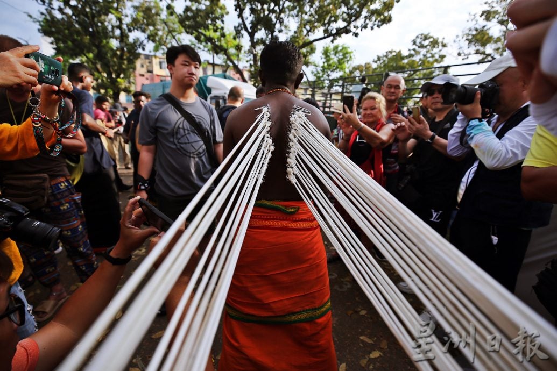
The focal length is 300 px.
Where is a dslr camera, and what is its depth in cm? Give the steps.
Location: (470, 94)
Edge pixels: (442, 93), (498, 98)
Apparent span = sqrt((498 - 442)^2 + (98 - 93)^2) = 56 px
Real span: about 22.9 cm
Distance = focal length * real span / apparent span = 300 * 22.9 / 56 = 122.7 cm
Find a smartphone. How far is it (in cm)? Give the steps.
Location: (47, 69)
Edge pixels: (33, 51), (60, 85)
Apparent span = sqrt((60 - 33)^2 + (85 - 51)^2) = 43 px
Real span: about 13.3 cm
Distance = focal length * real span / apparent span = 300 * 13.3 / 43 = 92.8 cm
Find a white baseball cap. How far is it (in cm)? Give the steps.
Location: (493, 69)
Edge pixels: (463, 84), (513, 58)
Apparent span = sqrt((513 - 463)^2 + (84 - 58)^2) = 56 px
Real span: about 22.0 cm
Distance = focal length * real span / apparent span = 300 * 22.0 / 56 = 117.9 cm
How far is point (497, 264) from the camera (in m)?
1.201
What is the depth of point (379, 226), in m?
0.599
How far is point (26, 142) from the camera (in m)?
1.054
